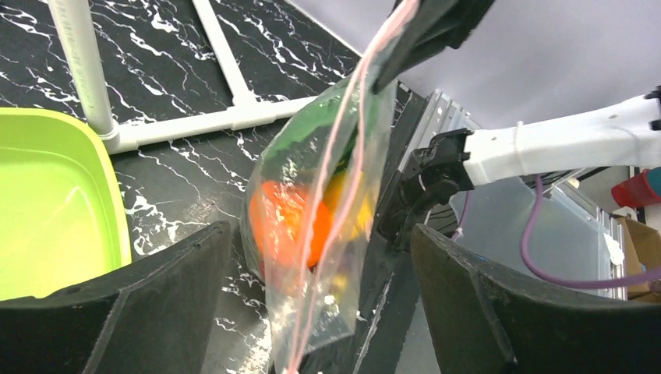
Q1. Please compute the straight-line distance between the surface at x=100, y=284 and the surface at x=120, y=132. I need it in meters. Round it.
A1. 0.38 meters.

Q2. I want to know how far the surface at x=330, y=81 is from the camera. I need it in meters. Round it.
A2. 0.63 meters.

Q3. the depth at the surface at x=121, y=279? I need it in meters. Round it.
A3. 0.08 meters.

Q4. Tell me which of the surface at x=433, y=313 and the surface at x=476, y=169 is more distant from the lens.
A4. The surface at x=476, y=169.

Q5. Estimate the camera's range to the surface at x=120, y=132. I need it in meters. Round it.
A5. 0.40 meters.

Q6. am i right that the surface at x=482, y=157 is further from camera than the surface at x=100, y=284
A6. Yep.

